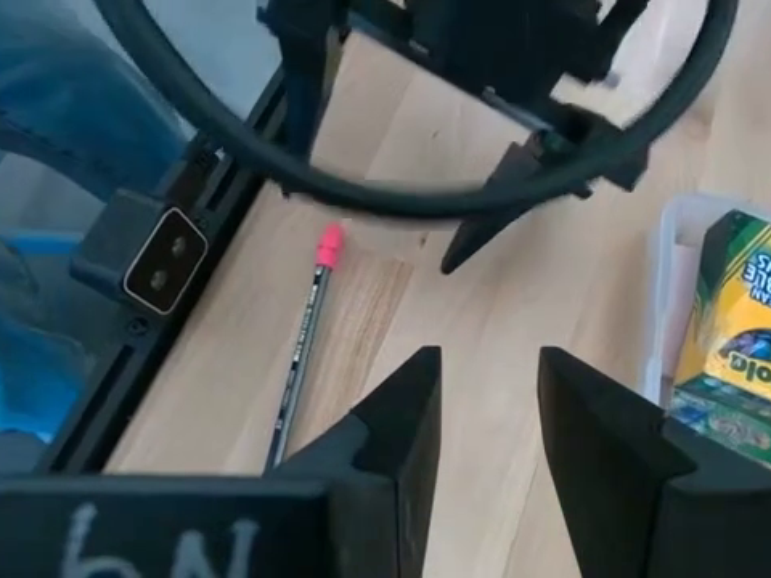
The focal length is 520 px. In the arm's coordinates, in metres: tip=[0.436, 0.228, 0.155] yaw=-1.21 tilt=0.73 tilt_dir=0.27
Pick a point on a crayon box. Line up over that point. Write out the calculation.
Crayon box: pixel (765, 336)
Spot straight below the gripper: (434, 442)
Error right in the image ≈ 0.154 m
Error up in the image ≈ 0.046 m
Image right, in the arm's axes = (cos(yaw), sin(yaw)) = (cos(-1.21), sin(-1.21)) = (0.353, -0.936)
Image up, in the arm's axes = (-sin(yaw), cos(yaw)) = (0.936, 0.353)
Move = error right × image right + error up × image up = 0.154 × (0.353, -0.936) + 0.046 × (0.936, 0.353) = (0.097, -0.128) m
Target = tip + move = (0.436, 0.228) + (0.097, -0.128) = (0.533, 0.100) m
Distance to move = √(0.097² + (-0.128)²) = 0.161 m
Lined up before moving (within 0.02 m)? 0.161 ≥ 0.02, so no
